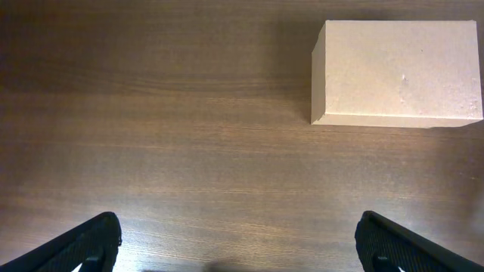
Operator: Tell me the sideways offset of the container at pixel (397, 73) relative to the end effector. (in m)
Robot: Around 0.205 m right.
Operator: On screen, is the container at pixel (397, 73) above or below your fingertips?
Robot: In the photo, the container at pixel (397, 73) is above the fingertips.
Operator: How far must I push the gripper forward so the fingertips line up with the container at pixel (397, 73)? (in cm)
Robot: Approx. 25.8 cm.
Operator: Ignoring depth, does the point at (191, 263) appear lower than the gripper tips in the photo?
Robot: Yes.
